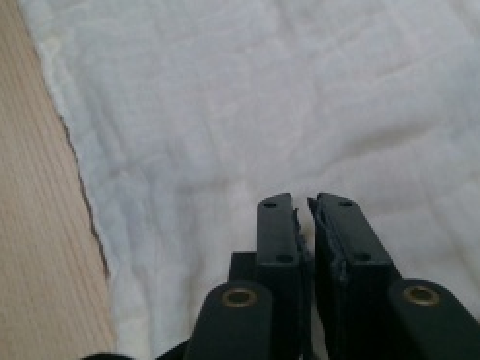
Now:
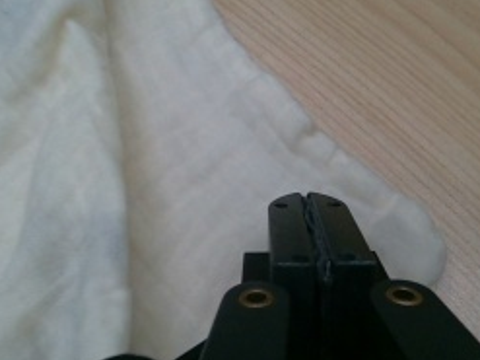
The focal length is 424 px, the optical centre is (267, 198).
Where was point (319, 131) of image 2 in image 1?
out of view
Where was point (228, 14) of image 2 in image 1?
out of view
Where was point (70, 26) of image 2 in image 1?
out of view
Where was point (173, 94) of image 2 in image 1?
out of view
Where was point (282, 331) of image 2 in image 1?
on the gripper
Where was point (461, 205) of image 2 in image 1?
out of view
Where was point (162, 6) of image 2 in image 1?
out of view
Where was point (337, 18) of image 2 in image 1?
out of view
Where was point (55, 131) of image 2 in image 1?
out of view
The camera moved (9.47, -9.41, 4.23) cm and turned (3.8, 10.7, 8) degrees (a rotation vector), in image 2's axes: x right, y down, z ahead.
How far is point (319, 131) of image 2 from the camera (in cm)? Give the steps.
Same point in image 1: out of view, so can't triangulate
Depth by eye ≈ 13.8 cm
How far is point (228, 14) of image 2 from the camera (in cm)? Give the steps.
Same point in image 1: out of view, so can't triangulate
Depth by eye ≈ 16.1 cm
